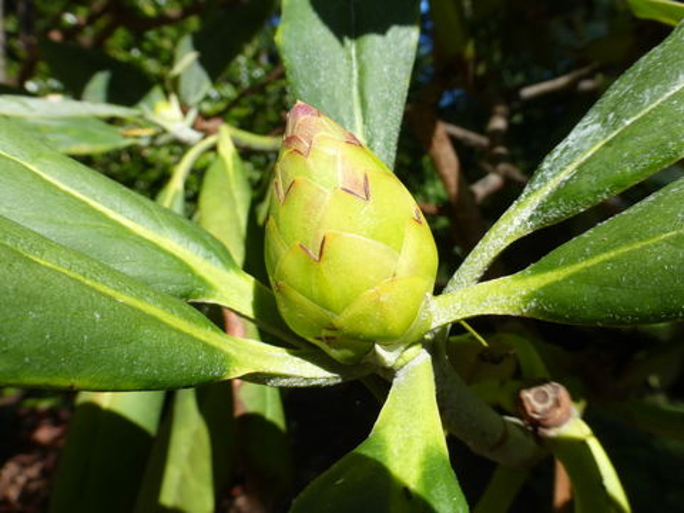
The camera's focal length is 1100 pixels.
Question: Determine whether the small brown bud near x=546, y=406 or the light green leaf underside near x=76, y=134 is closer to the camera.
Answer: The small brown bud.

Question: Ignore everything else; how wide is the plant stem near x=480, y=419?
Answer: 0.8 cm.

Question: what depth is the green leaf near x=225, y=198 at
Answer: 24.0 cm.

